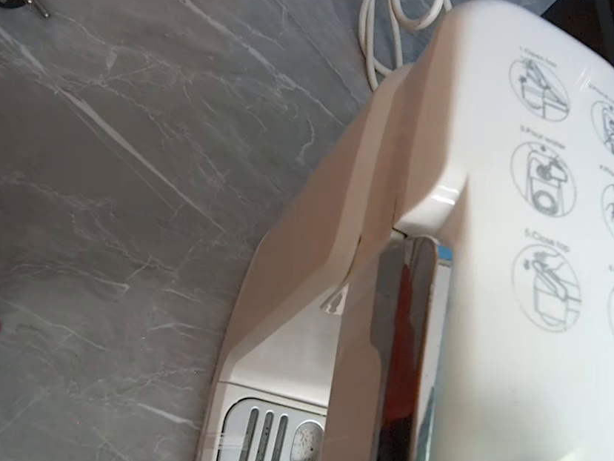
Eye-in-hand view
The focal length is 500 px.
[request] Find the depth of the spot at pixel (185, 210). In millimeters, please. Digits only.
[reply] 353
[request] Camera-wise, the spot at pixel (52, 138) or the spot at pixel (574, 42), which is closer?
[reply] spot at pixel (574, 42)
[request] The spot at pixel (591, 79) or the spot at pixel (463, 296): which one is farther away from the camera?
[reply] spot at pixel (591, 79)
